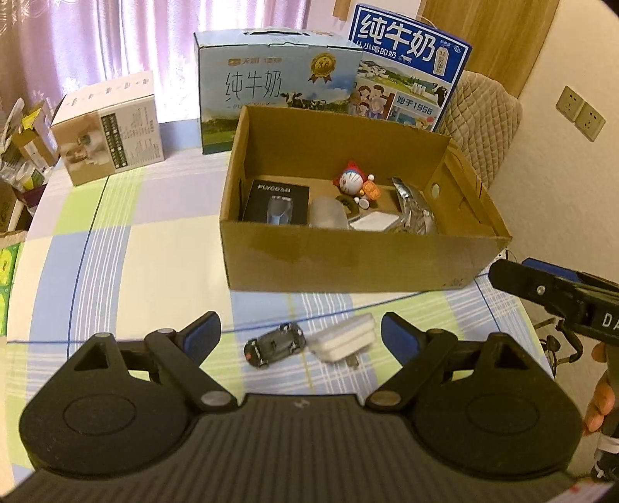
Q1. the quilted chair or the open cardboard box at (348, 259) nearer to camera
A1. The open cardboard box.

Q2. Need the closer of the white plug adapter and the white-brown box at (112, 128) to the camera.
A2. The white plug adapter.

Q3. Which object has the greater depth, the small dark toy car or the black product box at (277, 201)?
A3. The black product box.

Q4. Please report the distance between the lens and the silver foil pouch.
A4. 0.411 m.

